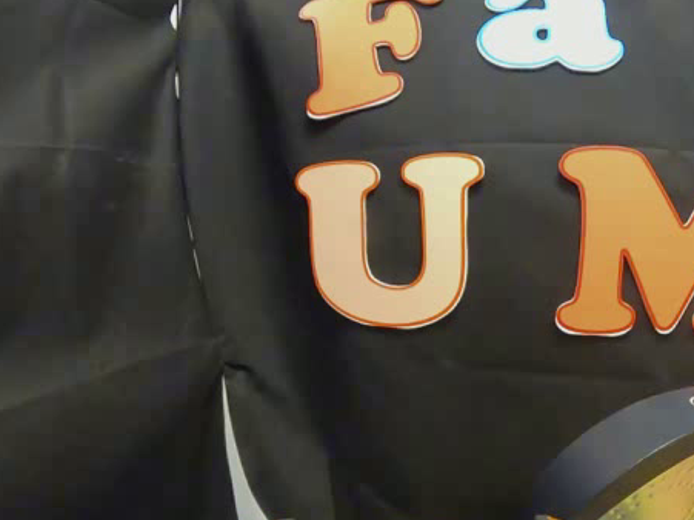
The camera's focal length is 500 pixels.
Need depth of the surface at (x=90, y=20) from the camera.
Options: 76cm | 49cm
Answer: 76cm
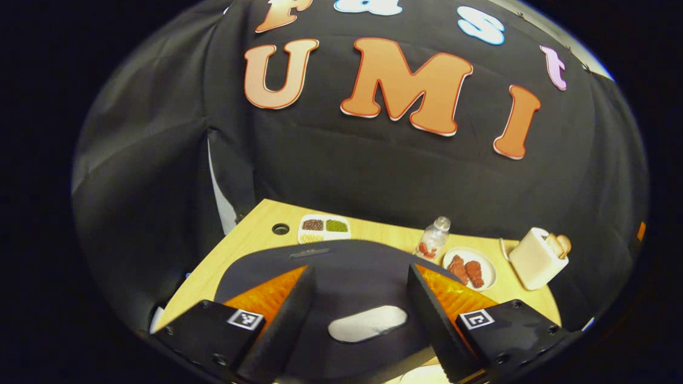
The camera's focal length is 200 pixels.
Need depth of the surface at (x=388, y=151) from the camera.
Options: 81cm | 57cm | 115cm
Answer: 57cm
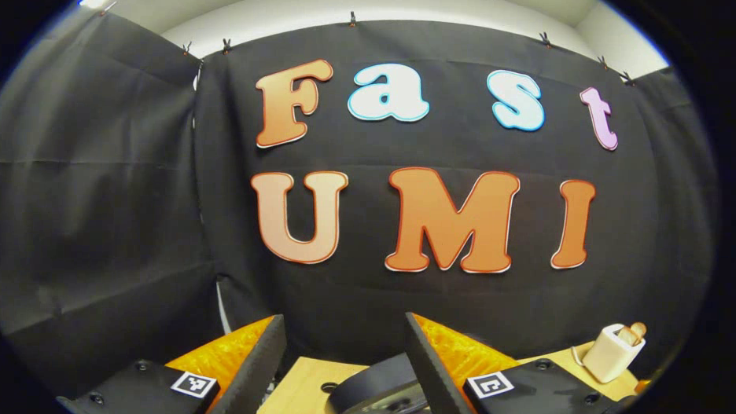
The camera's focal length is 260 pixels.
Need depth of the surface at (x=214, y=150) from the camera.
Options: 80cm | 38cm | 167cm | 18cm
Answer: 80cm
